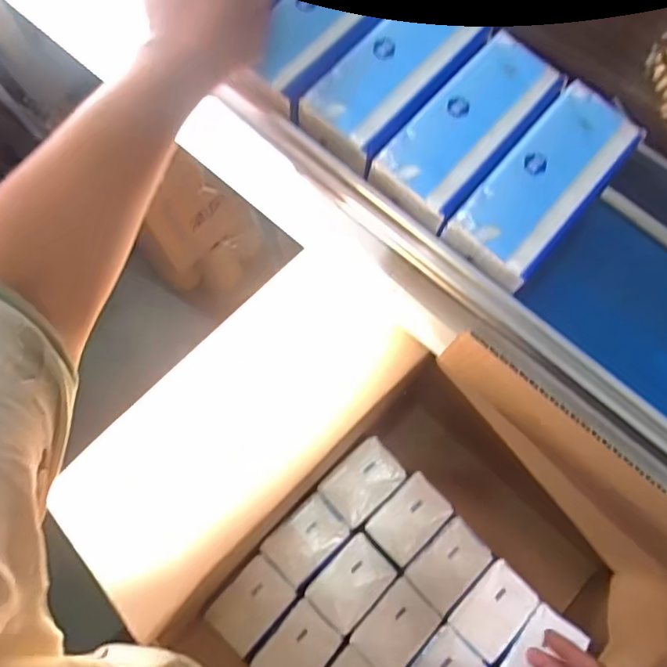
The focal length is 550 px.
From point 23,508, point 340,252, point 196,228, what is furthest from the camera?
point 196,228

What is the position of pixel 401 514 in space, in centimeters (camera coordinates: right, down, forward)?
(7.5, 20.1, 61.6)

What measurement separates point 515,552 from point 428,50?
0.651m

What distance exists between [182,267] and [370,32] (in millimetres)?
820

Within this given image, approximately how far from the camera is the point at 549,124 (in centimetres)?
36.7

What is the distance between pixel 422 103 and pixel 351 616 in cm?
51.1

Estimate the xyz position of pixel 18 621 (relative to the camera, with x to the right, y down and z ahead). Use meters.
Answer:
(-0.119, 0.109, 0.210)

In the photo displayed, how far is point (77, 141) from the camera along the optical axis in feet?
0.913

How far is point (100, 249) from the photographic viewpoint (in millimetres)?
289

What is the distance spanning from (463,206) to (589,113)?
108mm

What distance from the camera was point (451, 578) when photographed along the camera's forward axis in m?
0.603

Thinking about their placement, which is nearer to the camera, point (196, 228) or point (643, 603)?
point (643, 603)

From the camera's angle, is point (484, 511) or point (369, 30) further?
point (484, 511)

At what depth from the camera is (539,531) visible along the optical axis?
0.749 metres

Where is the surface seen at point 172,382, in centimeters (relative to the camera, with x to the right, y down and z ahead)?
(-15.6, 4.7, 53.6)

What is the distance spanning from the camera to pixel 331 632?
1.934 feet

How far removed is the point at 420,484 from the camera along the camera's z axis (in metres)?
0.622

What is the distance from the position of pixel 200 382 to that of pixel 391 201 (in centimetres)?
27.0

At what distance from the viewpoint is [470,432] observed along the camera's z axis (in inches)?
29.99

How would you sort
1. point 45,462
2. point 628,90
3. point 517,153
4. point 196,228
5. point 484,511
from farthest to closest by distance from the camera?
point 628,90 → point 196,228 → point 484,511 → point 517,153 → point 45,462

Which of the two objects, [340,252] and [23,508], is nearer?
[23,508]

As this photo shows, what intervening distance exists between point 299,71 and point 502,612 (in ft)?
1.844

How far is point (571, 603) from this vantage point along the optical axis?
0.723 meters
